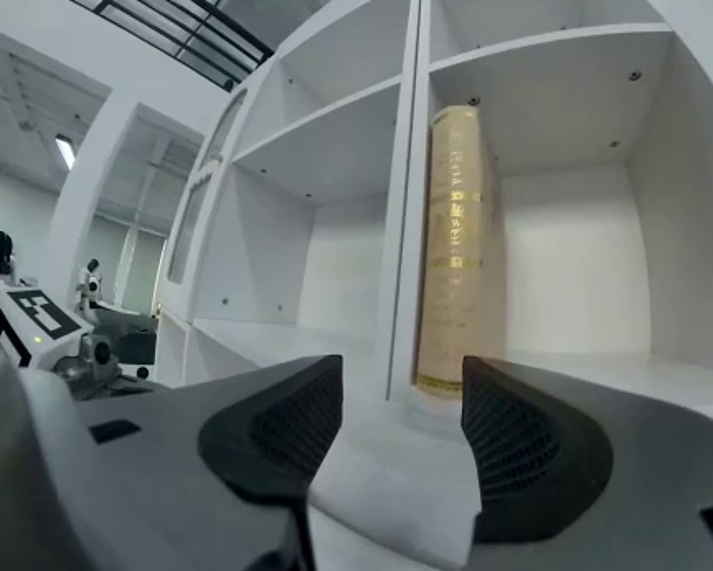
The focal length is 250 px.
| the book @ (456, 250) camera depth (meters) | 0.159 |
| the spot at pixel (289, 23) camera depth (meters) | 2.261 |
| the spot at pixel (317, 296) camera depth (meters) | 0.592 |
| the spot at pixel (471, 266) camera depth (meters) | 0.155 |
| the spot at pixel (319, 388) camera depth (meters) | 0.089 |
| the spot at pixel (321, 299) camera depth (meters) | 0.585 |
